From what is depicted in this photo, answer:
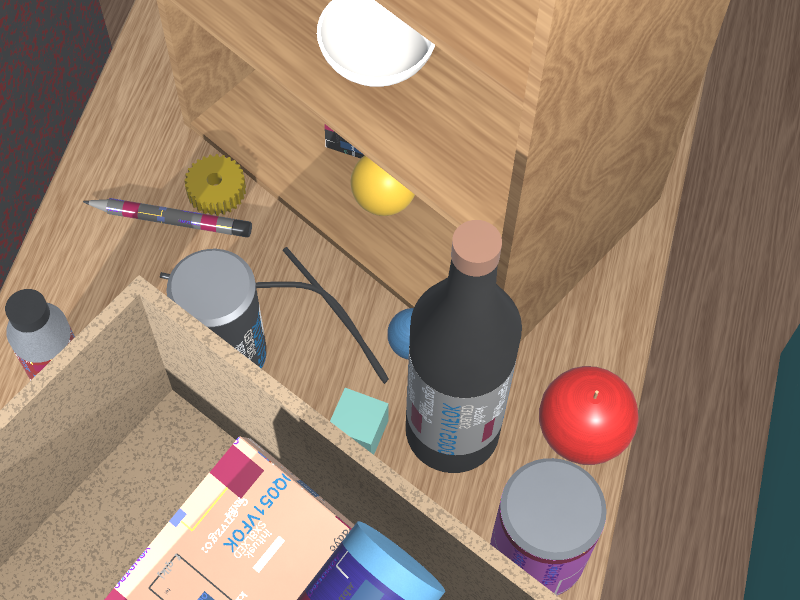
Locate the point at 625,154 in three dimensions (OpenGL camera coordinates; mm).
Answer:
(167, 107, -986)

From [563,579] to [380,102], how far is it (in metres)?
0.373

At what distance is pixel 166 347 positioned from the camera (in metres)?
0.993

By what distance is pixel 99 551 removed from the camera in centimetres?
101.8

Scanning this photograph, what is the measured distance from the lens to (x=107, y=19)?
2344 millimetres

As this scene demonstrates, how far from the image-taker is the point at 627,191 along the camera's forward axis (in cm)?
106.4

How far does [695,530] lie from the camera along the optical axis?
1.930m

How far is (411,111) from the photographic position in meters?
0.984

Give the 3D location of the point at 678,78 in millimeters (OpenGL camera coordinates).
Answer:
(201, 160, -965)

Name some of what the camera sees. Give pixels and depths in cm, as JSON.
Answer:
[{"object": "marker", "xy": [173, 216], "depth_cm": 114.4}]

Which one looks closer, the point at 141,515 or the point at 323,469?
the point at 323,469

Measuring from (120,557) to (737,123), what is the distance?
5.091 feet

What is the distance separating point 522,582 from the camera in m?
0.842

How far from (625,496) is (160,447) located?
104.8cm

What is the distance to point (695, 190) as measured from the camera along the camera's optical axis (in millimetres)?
2197

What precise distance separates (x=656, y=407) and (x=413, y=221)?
3.194 ft

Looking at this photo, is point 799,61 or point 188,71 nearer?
point 188,71

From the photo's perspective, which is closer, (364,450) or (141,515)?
(364,450)
